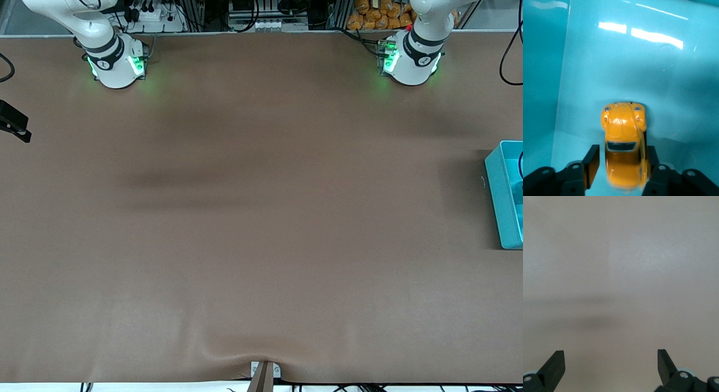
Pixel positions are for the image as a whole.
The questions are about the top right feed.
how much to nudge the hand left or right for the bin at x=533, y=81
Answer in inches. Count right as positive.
-3.3

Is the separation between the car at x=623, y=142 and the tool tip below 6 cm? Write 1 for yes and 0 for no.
1

